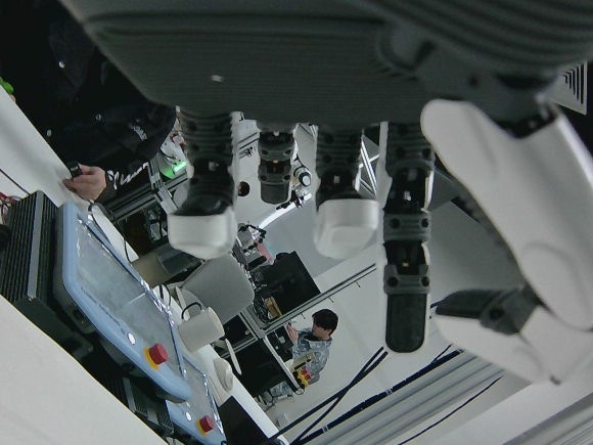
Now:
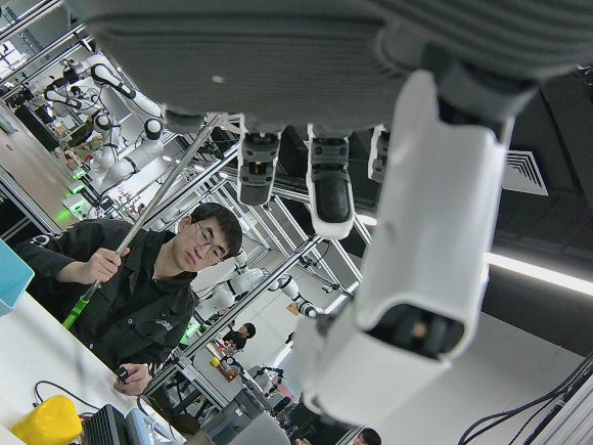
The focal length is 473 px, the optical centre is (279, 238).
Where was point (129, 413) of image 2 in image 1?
[61, 205]
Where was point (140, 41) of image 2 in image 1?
on the gripper
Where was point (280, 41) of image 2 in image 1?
on the gripper
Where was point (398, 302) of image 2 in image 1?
moved
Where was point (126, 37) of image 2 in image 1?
on the gripper
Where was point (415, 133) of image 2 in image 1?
moved
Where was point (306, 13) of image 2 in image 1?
on the gripper
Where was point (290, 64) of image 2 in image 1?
on the gripper
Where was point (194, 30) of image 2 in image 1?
on the gripper
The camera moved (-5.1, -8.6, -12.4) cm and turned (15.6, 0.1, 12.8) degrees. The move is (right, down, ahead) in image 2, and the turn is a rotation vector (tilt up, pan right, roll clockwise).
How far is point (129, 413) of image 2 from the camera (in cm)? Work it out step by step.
In image 1: (61, 205)
Lens distortion: small
Corrected for the turn = (61, 205) rotated by (-15.6, -0.1, -12.8) degrees = (66, 386)
Parallax in x = 66 − 129 = -63 px
Pixels from centre = 66 − 279 = -213 px
Depth = (focal length × move right − pixels from centre × move ahead) ÷ parallax = (473 × (-5.1) − (-213) × (-12.4)) ÷ (-63) = (-2412.3 − 2641.2) ÷ (-63) = -5053.5 ÷ (-63) = 80.2 cm
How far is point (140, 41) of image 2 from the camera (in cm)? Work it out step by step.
In image 1: it moves with the camera, so can't triangulate
Depth ≈ 8.7 cm
